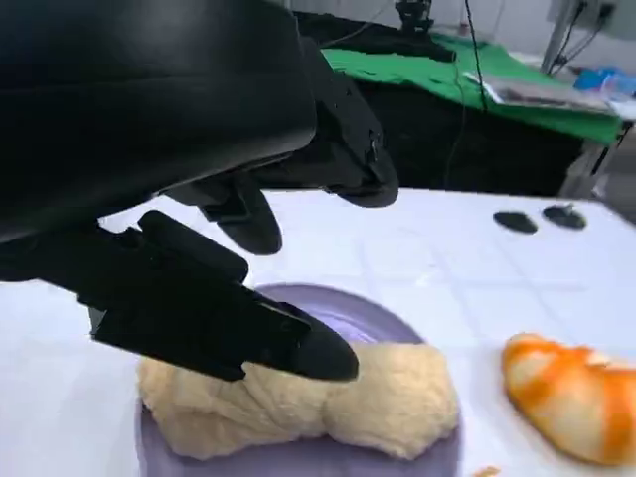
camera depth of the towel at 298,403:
21cm
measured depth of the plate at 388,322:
31cm
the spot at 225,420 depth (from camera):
21cm
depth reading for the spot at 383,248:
44cm
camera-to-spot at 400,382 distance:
22cm
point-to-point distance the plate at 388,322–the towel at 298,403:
12cm
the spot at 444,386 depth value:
23cm
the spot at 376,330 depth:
31cm
